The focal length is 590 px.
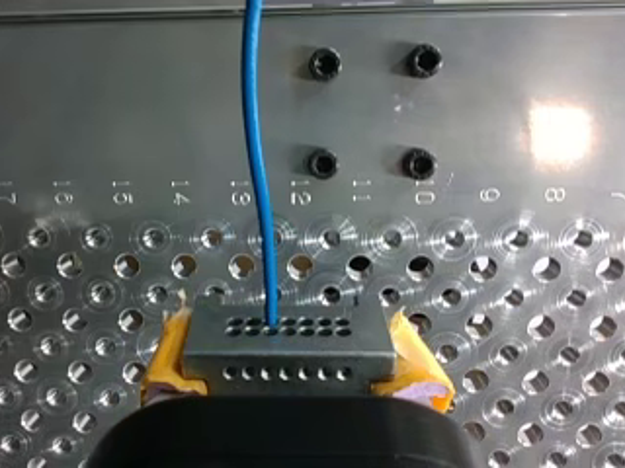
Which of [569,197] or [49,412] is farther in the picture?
[49,412]

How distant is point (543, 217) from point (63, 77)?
0.526ft

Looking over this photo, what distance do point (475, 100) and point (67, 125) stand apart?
0.130m

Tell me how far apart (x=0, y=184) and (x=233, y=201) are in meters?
0.079

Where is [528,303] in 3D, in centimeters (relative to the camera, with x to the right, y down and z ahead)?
(7.2, 2.3, 20.0)

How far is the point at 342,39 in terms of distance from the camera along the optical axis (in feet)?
0.601

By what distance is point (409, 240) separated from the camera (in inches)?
7.73

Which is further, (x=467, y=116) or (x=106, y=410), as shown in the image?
(x=106, y=410)

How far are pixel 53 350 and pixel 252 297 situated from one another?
0.248ft

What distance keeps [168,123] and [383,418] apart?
13.8 centimetres

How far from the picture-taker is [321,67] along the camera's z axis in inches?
7.24

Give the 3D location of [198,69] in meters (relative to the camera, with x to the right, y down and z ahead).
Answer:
(-0.036, -0.052, 0.186)

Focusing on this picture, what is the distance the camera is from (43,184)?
194mm

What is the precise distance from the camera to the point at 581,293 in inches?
7.84

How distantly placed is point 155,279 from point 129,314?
17 millimetres

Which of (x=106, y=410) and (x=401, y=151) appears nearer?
(x=401, y=151)

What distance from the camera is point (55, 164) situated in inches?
7.59

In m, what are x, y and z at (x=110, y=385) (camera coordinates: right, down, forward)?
(-0.074, 0.055, 0.209)

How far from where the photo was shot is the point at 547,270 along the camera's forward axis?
0.648 ft

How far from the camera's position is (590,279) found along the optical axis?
0.198 meters

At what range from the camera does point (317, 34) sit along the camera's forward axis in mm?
183
